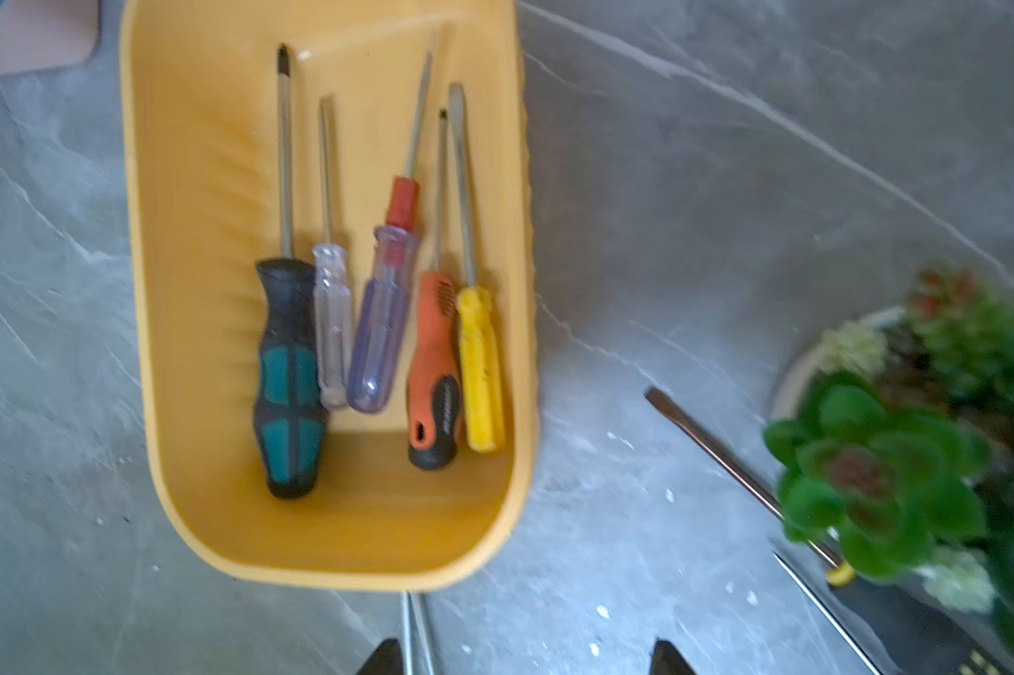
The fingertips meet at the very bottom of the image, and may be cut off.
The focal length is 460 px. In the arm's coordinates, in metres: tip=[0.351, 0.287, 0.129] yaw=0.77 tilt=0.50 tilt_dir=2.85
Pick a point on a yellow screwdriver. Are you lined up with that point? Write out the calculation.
Yellow screwdriver: at (480, 367)
Where the gripper would land: (579, 507)
Gap right in the image ≈ -0.044 m
Gap up in the image ≈ 0.061 m
Image right, in the arm's axes = (cos(yaw), sin(yaw)) = (cos(0.77), sin(0.77)) = (0.718, 0.696)
Image up, in the arm's axes = (-sin(yaw), cos(yaw)) = (-0.696, 0.718)
Move = gap right · image right + gap up · image up = -0.044 · (0.718, 0.696) + 0.061 · (-0.696, 0.718) = (-0.074, 0.013) m
Goal = tip + move = (0.351, 0.287) + (-0.074, 0.013) = (0.277, 0.300) m
Length of the move = √((-0.074)² + 0.013²) = 0.075 m
Lined up (within 0.02 m)? 0.075 ≥ 0.02, so no
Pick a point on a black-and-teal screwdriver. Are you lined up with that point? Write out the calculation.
Black-and-teal screwdriver: at (285, 388)
Where the gripper would land: (579, 507)
Gap right in the image ≈ -0.140 m
Gap up in the image ≈ 0.051 m
Image right, in the arm's axes = (cos(yaw), sin(yaw)) = (cos(0.77), sin(0.77)) = (0.718, 0.696)
Image up, in the arm's axes = (-sin(yaw), cos(yaw)) = (-0.696, 0.718)
Move = gap right · image right + gap up · image up = -0.140 · (0.718, 0.696) + 0.051 · (-0.696, 0.718) = (-0.136, -0.061) m
Goal = tip + move = (0.351, 0.287) + (-0.136, -0.061) = (0.215, 0.226) m
Length of the move = √((-0.136)² + (-0.061)²) = 0.149 m
Lined up (within 0.02 m)? 0.149 ≥ 0.02, so no
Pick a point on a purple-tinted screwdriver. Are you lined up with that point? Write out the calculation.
Purple-tinted screwdriver: at (385, 324)
Where the gripper would land: (579, 507)
Gap right in the image ≈ -0.093 m
Gap up in the image ≈ 0.081 m
Image right, in the arm's axes = (cos(yaw), sin(yaw)) = (cos(0.77), sin(0.77)) = (0.718, 0.696)
Image up, in the arm's axes = (-sin(yaw), cos(yaw)) = (-0.696, 0.718)
Move = gap right · image right + gap up · image up = -0.093 · (0.718, 0.696) + 0.081 · (-0.696, 0.718) = (-0.123, -0.007) m
Goal = tip + move = (0.351, 0.287) + (-0.123, -0.007) = (0.228, 0.280) m
Length of the move = √((-0.123)² + (-0.007)²) = 0.123 m
Lined up (within 0.02 m)? 0.123 ≥ 0.02, so no
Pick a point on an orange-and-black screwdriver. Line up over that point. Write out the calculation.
Orange-and-black screwdriver: at (434, 373)
Where the gripper would land: (579, 507)
Gap right in the image ≈ -0.065 m
Gap up in the image ≈ 0.058 m
Image right, in the arm's axes = (cos(yaw), sin(yaw)) = (cos(0.77), sin(0.77)) = (0.718, 0.696)
Image up, in the arm's axes = (-sin(yaw), cos(yaw)) = (-0.696, 0.718)
Move = gap right · image right + gap up · image up = -0.065 · (0.718, 0.696) + 0.058 · (-0.696, 0.718) = (-0.087, -0.004) m
Goal = tip + move = (0.351, 0.287) + (-0.087, -0.004) = (0.264, 0.283) m
Length of the move = √((-0.087)² + (-0.004)²) = 0.087 m
Lined up before moving (within 0.02 m)? 0.087 ≥ 0.02, so no
